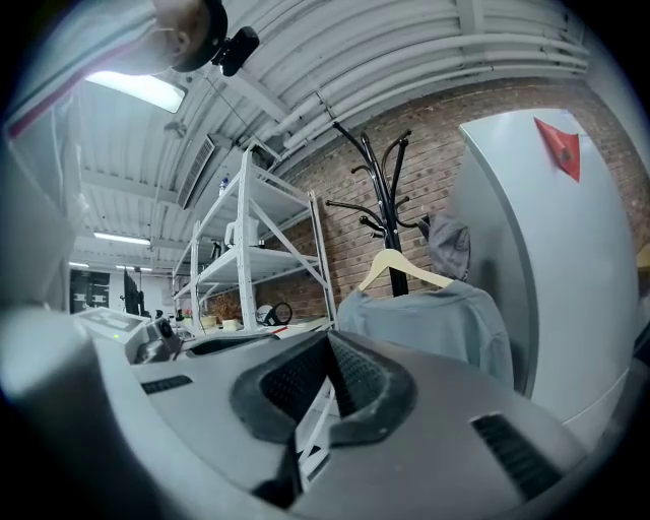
is point (x=213, y=220) nearer to camera compared to point (x=245, y=146)
Yes.
Tell me the distance between the camera and point (x=425, y=141). I need it in meters. Reply in plain English.
0.803 m.
What's the distance from my viewpoint to point (x=285, y=231) in meters? Reply in plain English.
Approximately 1.424 m.
Quick one: depth of point (x=352, y=269) in meters? Reply in plain English.
1.033 m or so.
